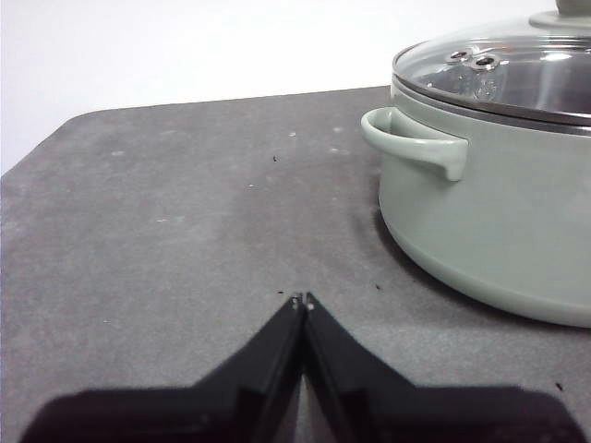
How far is the spot at (x=418, y=26) beyond the steamer at (x=480, y=211) as seen from the camera?
A) 28 cm
B) 49 cm
B
Along the viewing direction, how far away is the spot at (x=52, y=188)?
A) 17 cm
B) 48 cm
C) 34 cm
D) 24 cm
B
From the camera's viewpoint, is the spot at (x=524, y=318) closer in than the dark grey table mat at (x=166, y=204)?
A) No
B) Yes
B
What distance separates the spot at (x=376, y=331) from the camera?
A) 27 cm
B) 39 cm
A
Which one is more distant from the lens: the spot at (x=286, y=89) or the spot at (x=336, y=411)?
A) the spot at (x=336, y=411)
B) the spot at (x=286, y=89)
B
What is the distance between the camera and the spot at (x=241, y=18)?
A) 69 cm
B) 47 cm
A
Q: distance between the steamer at (x=480, y=211) and the dark grey table mat at (x=166, y=204)?
A) 31 cm
B) 55 cm
A
